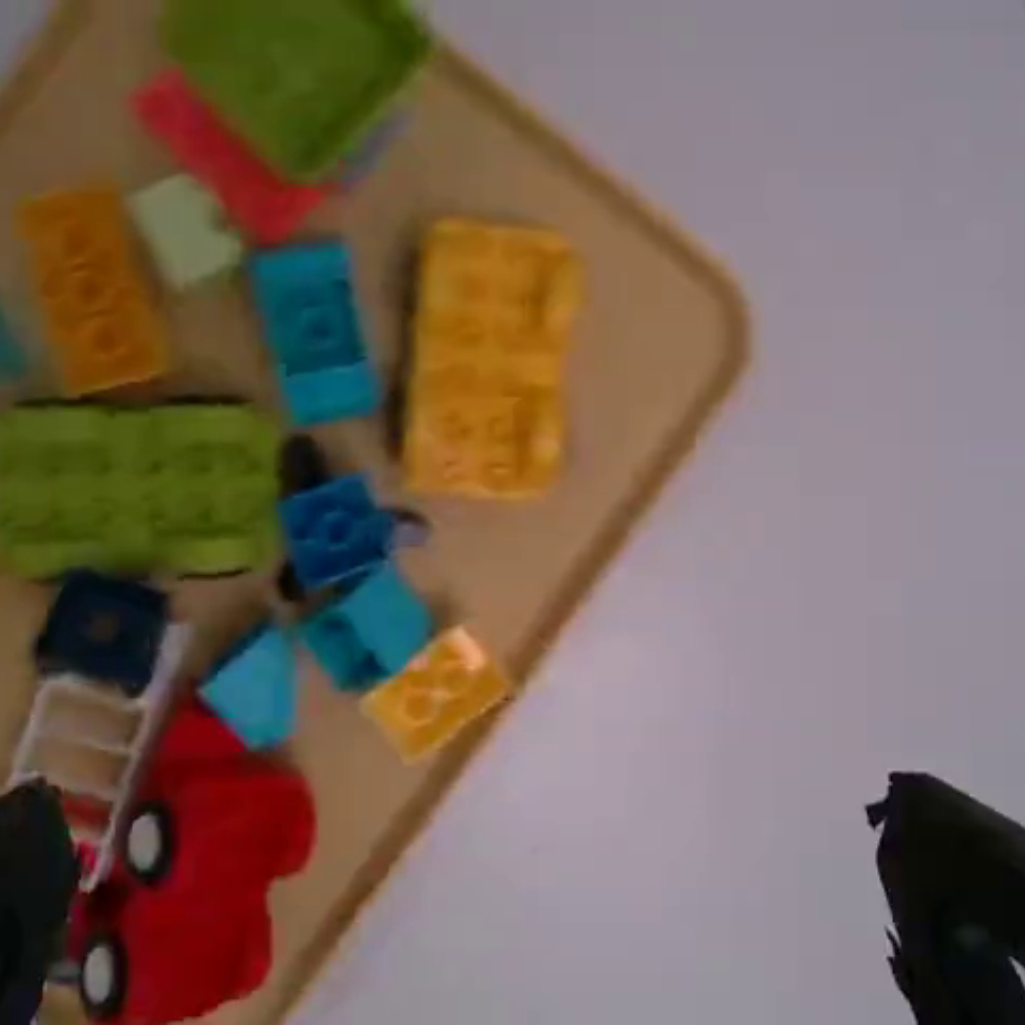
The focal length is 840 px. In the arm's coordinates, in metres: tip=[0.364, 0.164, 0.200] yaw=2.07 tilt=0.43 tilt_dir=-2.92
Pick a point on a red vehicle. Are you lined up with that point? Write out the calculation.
Red vehicle: pixel (212, 863)
Where the gripper would land: (406, 589)
Error right in the image ≈ -0.066 m
Error up in the image ≈ -0.086 m
Image right, in the arm's axes = (cos(yaw), sin(yaw)) = (cos(2.07), sin(2.07)) = (-0.479, 0.878)
Image up, in the arm's axes = (-sin(yaw), cos(yaw)) = (-0.878, -0.479)
Move = error right × image right + error up × image up = -0.066 × (-0.479, 0.878) + (-0.086) × (-0.878, -0.479) = (0.107, -0.017) m
New position = tip + move = (0.364, 0.164) + (0.107, -0.017) = (0.471, 0.147) m
Length of the move = √(0.107² + (-0.017)²) = 0.108 m
Lined up (within 0.02 m)? 0.108 ≥ 0.02, so no
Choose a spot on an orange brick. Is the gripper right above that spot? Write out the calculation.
Orange brick: pixel (97, 291)
Where the gripper would land: (406, 589)
Error right in the image ≈ -0.103 m
Error up in the image ≈ 0.103 m
Image right, in the arm's axes = (cos(yaw), sin(yaw)) = (cos(2.07), sin(2.07)) = (-0.479, 0.878)
Image up, in the arm's axes = (-sin(yaw), cos(yaw)) = (-0.878, -0.479)
Move = error right × image right + error up × image up = -0.103 × (-0.479, 0.878) + 0.103 × (-0.878, -0.479) = (-0.041, -0.140) m
New position = tip + move = (0.364, 0.164) + (-0.041, -0.140) = (0.323, 0.024) m
Length of the move = √((-0.041)² + (-0.140)²) = 0.146 m
Lined up (within 0.02 m)? 0.146 ≥ 0.02, so no
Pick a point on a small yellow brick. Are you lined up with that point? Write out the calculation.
Small yellow brick: pixel (438, 688)
Where the gripper would land: (406, 589)
Error right in the image ≈ 0.011 m
Error up in the image ≈ -0.036 m
Image right, in the arm's axes = (cos(yaw), sin(yaw)) = (cos(2.07), sin(2.07)) = (-0.479, 0.878)
Image up, in the arm's axes = (-sin(yaw), cos(yaw)) = (-0.878, -0.479)
Move = error right × image right + error up × image up = 0.011 × (-0.479, 0.878) + (-0.036) × (-0.878, -0.479) = (0.026, 0.027) m
New position = tip + move = (0.364, 0.164) + (0.026, 0.027) = (0.390, 0.191) m
Length of the move = √(0.026² + 0.027²) = 0.037 m
Lined up (within 0.02 m)? 0.037 ≥ 0.02, so no
